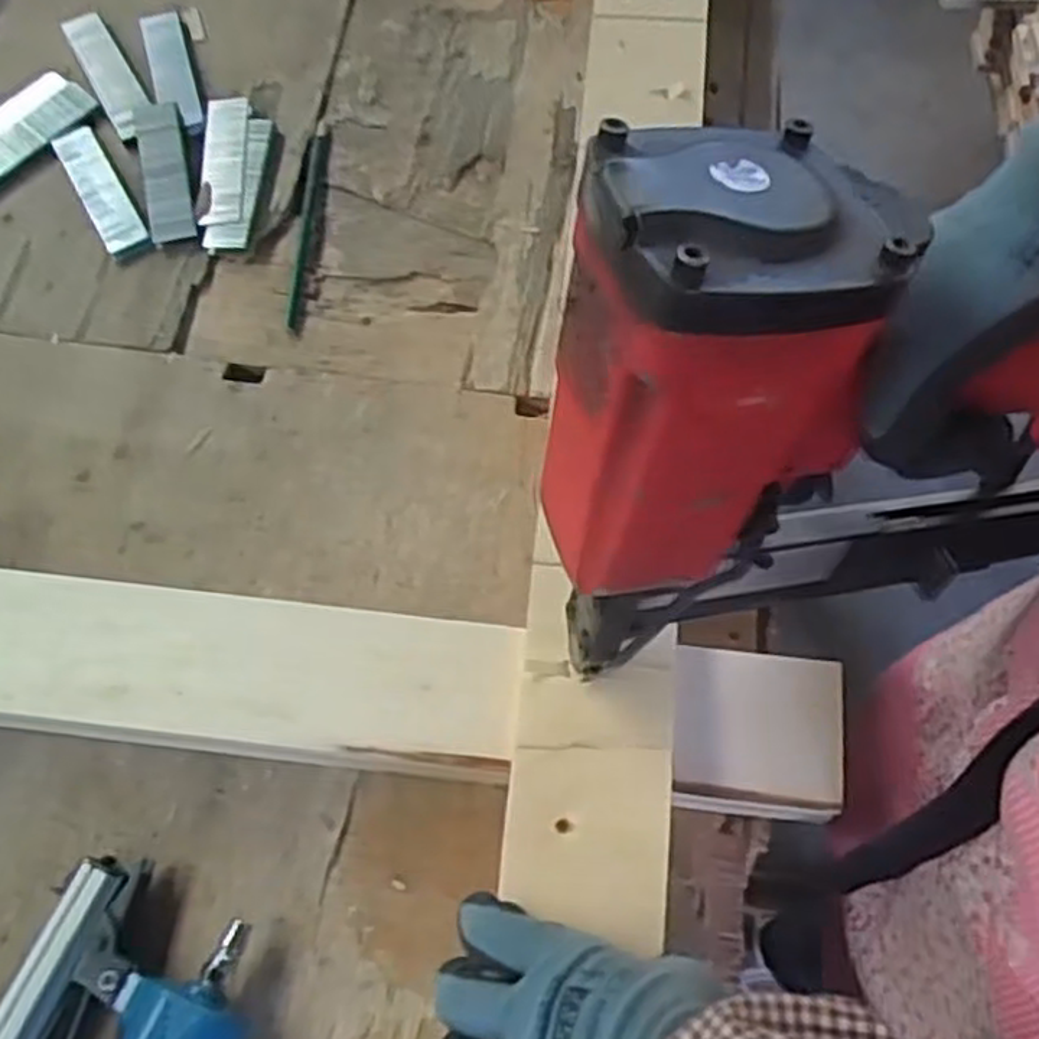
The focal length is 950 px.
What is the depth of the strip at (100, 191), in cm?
61.9
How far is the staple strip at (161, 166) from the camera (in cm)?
62.1
